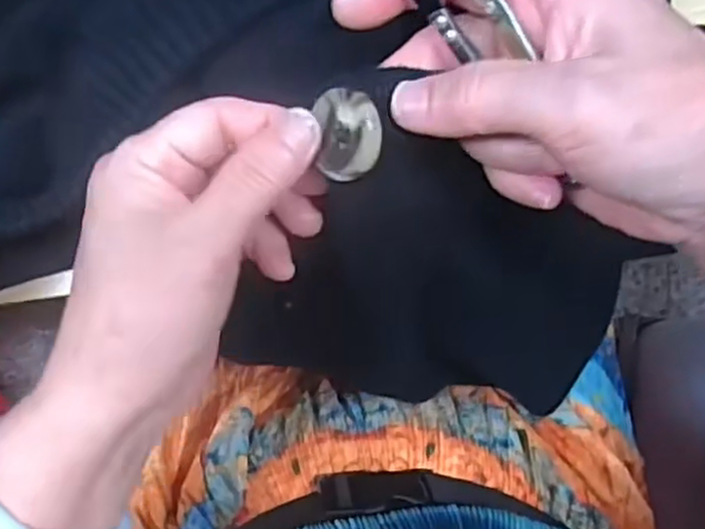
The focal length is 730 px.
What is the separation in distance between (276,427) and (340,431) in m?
0.042

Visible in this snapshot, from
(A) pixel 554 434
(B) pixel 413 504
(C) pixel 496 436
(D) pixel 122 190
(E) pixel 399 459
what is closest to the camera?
(D) pixel 122 190

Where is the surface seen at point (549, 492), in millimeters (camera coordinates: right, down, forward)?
(108, 126, 401)

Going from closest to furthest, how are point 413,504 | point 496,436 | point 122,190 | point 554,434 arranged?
point 122,190 < point 413,504 < point 496,436 < point 554,434

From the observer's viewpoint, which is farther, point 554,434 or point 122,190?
point 554,434

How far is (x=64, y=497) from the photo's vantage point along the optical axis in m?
0.217

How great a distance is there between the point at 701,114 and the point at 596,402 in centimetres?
33.5

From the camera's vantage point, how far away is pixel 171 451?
0.423m

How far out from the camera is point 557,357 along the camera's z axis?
350 millimetres

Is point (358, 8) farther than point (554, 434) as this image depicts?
No

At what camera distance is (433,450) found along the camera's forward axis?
14.90 inches

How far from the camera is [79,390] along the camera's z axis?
0.206 meters

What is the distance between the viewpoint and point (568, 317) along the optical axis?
1.112 feet

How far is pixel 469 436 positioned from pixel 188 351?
0.225 m

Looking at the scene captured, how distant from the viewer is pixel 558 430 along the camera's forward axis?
0.470 m

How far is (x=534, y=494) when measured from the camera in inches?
15.37

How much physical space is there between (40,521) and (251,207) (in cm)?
12.0

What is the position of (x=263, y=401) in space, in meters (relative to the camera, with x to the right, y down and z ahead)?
(-0.057, 0.088, 0.455)

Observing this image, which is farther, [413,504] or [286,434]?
[286,434]

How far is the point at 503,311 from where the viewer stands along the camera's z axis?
0.323 metres

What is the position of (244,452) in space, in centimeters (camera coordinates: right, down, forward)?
(-6.0, 10.4, 38.7)

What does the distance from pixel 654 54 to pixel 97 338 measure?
16.8 cm

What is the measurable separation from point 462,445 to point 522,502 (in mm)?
42
